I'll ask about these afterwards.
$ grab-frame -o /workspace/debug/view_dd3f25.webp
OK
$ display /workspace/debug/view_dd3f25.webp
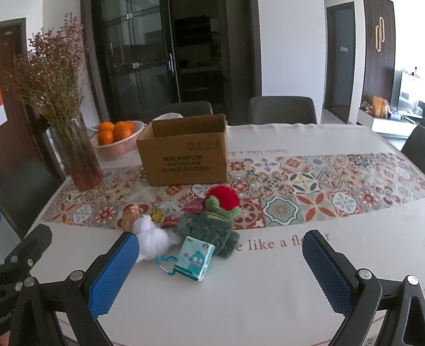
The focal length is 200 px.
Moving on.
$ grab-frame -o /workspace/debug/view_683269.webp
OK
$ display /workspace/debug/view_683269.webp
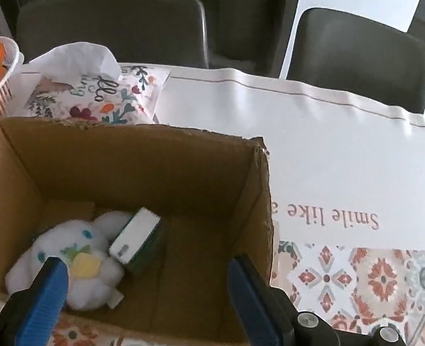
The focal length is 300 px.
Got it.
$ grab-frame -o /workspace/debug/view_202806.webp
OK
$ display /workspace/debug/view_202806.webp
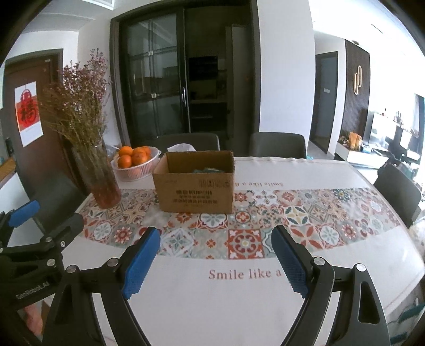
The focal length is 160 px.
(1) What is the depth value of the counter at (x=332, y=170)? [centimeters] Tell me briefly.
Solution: Roughly 71.8 centimetres.
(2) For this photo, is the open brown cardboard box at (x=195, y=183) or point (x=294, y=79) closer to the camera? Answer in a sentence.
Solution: The nearer one is the open brown cardboard box at (x=195, y=183).
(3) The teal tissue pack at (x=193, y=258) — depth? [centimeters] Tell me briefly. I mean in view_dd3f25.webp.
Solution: Close to 32.3 centimetres.
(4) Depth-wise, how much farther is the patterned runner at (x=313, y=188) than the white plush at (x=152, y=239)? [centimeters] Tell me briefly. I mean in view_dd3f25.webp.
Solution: Close to 14.4 centimetres.
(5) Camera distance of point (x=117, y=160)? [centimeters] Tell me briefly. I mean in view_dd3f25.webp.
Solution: About 72.6 centimetres.
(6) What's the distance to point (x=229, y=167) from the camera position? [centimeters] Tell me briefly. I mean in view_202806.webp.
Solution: Approximately 56.7 centimetres.
